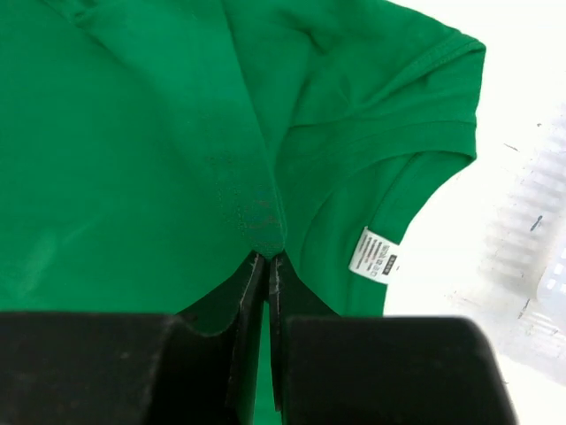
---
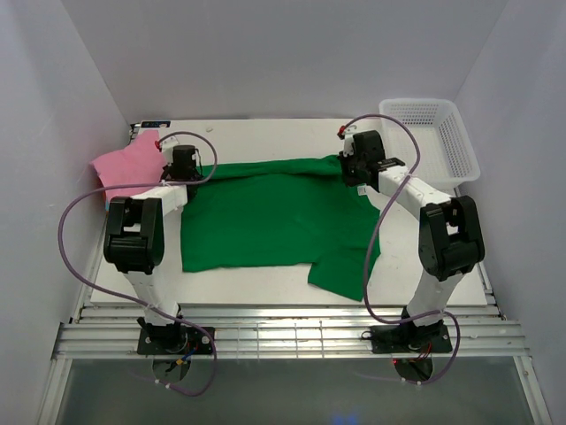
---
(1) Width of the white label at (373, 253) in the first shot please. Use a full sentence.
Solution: The breadth of the white label at (373, 253) in the first shot is about 27 mm.
